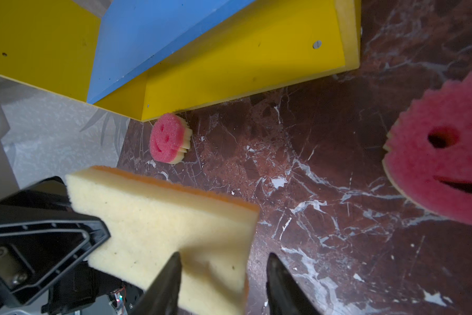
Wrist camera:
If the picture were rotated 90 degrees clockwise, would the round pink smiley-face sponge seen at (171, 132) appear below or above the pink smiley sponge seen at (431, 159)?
above
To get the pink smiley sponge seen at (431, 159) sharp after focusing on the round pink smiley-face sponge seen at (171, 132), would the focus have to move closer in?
yes
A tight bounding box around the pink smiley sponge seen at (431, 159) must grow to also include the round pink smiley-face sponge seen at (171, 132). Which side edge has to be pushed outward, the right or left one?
left
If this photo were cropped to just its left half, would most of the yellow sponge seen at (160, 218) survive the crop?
yes
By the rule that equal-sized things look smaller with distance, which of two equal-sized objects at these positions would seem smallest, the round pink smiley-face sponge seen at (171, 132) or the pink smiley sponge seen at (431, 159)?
the round pink smiley-face sponge
